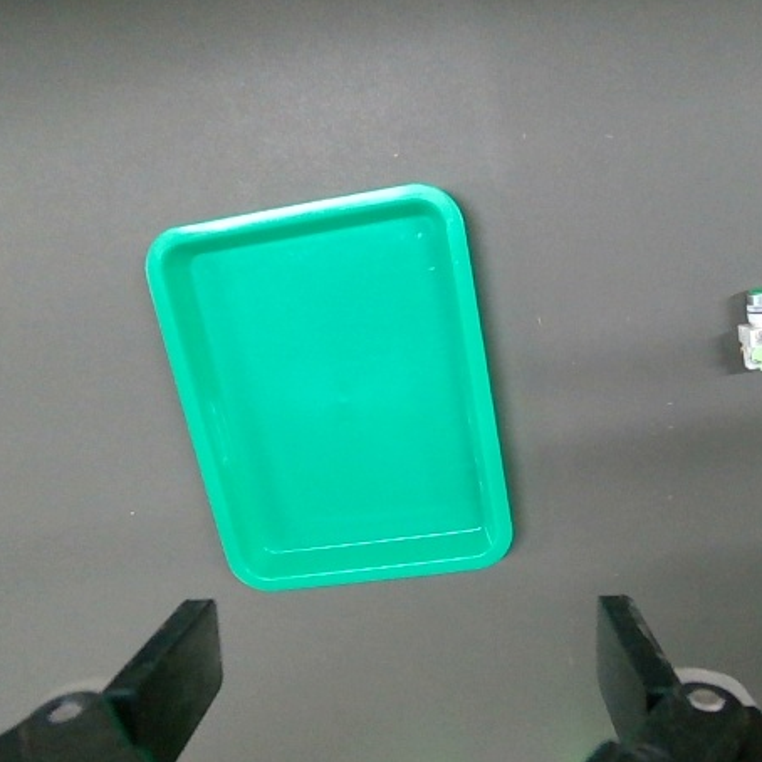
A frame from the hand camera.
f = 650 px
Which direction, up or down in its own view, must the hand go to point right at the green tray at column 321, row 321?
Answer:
up
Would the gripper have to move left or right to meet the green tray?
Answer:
left
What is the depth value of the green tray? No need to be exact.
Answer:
56 centimeters
